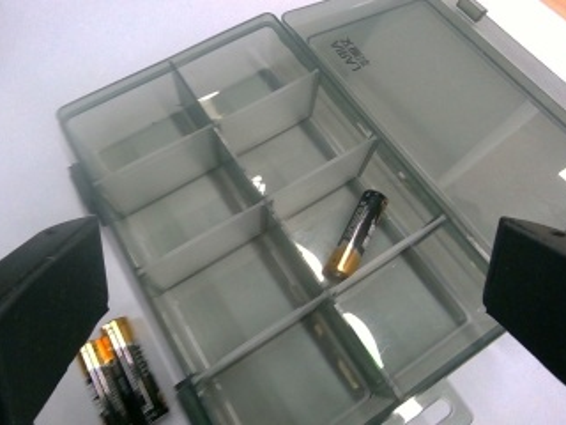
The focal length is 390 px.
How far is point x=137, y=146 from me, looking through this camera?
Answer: 223 mm or so.
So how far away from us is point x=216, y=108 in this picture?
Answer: It's roughly 237 mm from the lens.
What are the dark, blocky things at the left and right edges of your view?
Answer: The gripper's fingers
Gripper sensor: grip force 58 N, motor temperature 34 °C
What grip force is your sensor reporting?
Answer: 58 N
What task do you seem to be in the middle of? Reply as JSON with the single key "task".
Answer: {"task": "sorting batteries into a compartment box"}
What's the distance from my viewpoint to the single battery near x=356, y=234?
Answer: Estimated at 196 mm.
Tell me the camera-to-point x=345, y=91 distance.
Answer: 202 mm, roughly.
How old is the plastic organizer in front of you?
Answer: I can't tell its age from the photo.
